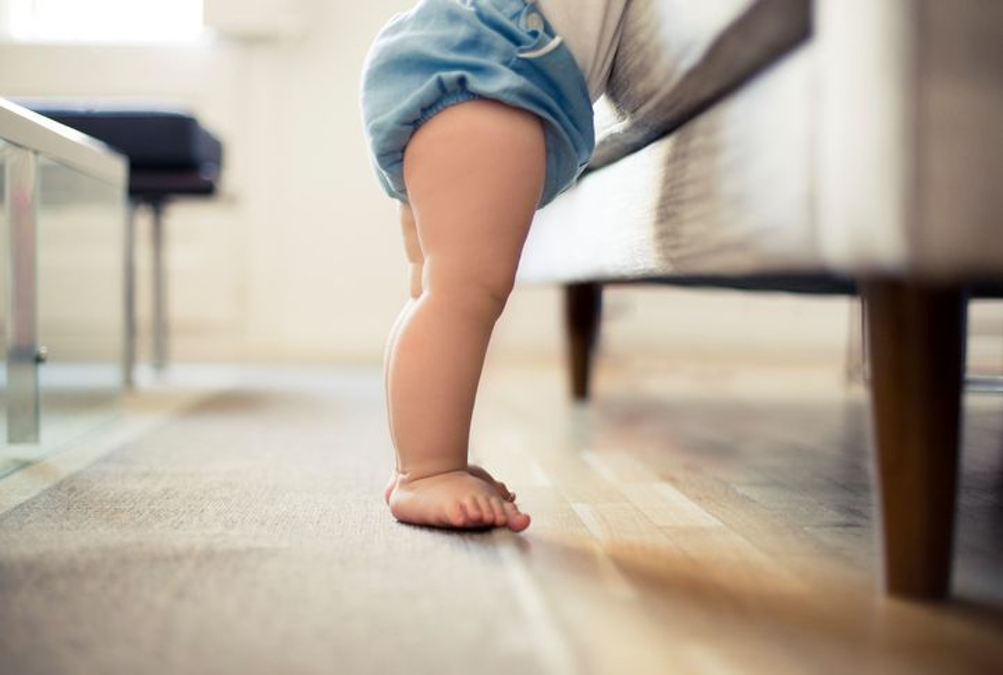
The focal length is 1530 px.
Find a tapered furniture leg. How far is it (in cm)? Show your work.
Pixel: (917, 426)
Edges: (914, 284), (920, 596)
Size in pixels = sqrt((920 - 914)^2 + (596 - 284)^2) = 312 px
True size: about 18.9 cm
Depth = focal length * true size / size in pixels = 1530 * 18.9 / 312 = 92.7 cm
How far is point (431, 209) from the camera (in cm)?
113.2
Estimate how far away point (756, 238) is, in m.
0.980
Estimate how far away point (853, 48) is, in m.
0.881
